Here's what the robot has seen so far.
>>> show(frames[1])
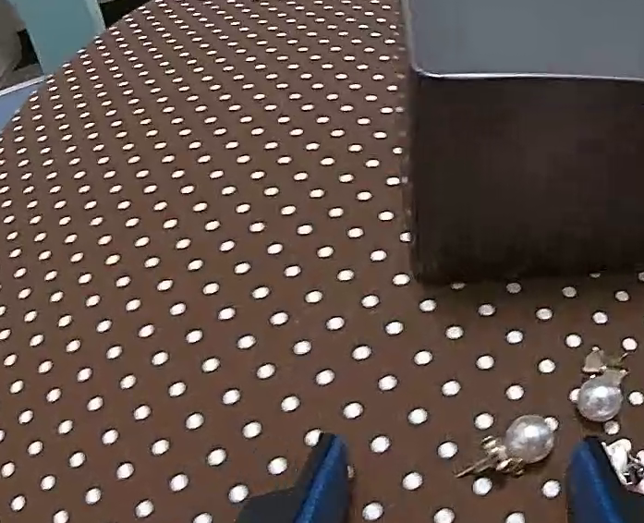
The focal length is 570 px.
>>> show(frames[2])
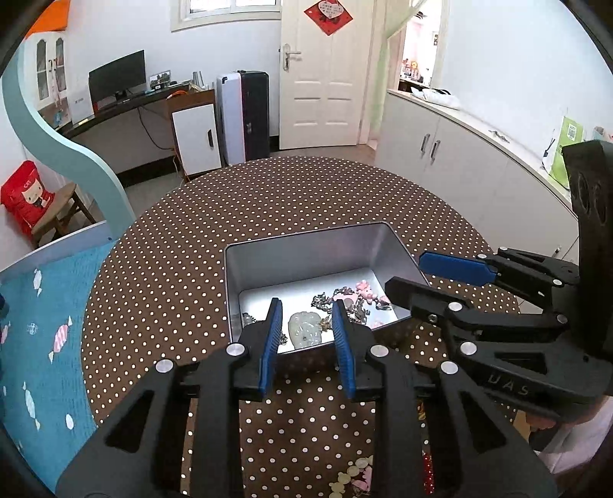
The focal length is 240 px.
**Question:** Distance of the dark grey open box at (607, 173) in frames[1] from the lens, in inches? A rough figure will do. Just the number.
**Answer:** 5

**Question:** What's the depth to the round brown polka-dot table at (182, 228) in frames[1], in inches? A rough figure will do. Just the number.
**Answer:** 8

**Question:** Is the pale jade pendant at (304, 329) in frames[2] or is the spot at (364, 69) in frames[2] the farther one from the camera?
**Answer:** spot at (364, 69) in frames[2]

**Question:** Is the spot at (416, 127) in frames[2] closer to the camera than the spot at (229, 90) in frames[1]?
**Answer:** no

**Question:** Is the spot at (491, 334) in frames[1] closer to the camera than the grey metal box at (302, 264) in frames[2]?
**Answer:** yes

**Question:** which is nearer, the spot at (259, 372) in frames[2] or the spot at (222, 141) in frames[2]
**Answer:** spot at (259, 372) in frames[2]

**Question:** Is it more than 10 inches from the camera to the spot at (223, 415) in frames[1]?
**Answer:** no

